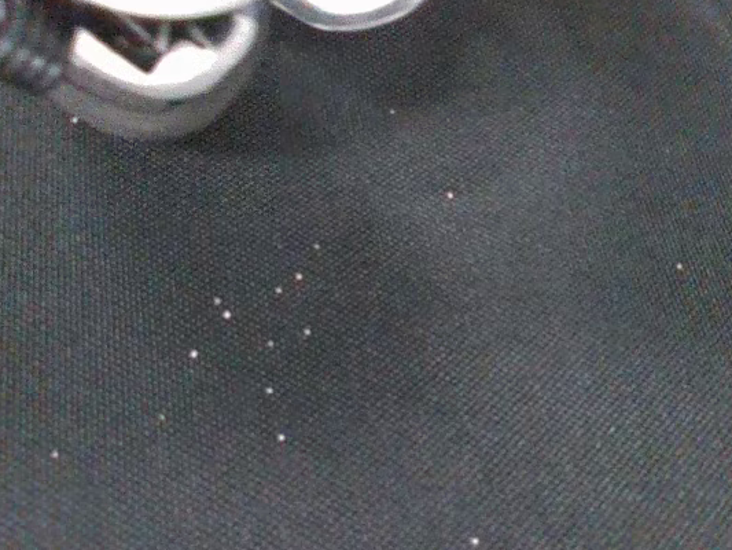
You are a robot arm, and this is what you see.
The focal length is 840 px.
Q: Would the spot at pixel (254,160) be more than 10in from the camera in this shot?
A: no
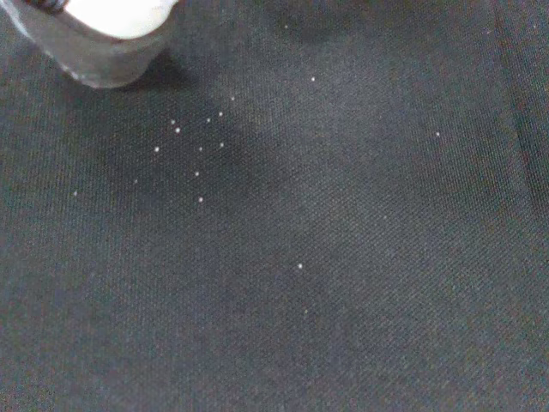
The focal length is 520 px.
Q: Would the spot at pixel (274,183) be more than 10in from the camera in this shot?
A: no
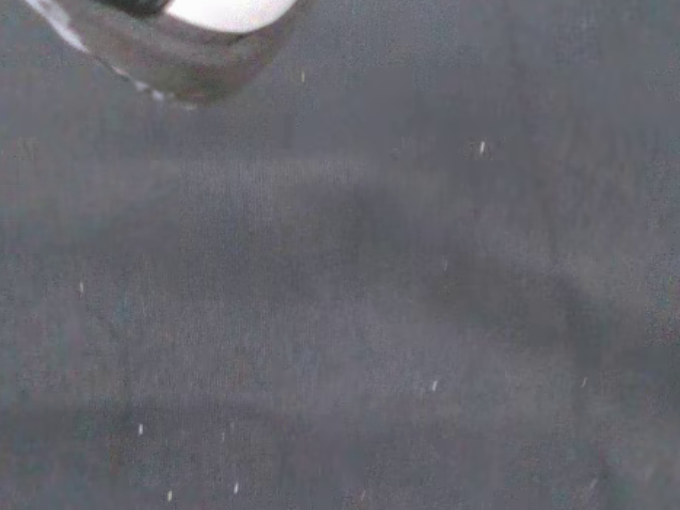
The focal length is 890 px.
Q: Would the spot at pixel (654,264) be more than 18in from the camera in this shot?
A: no
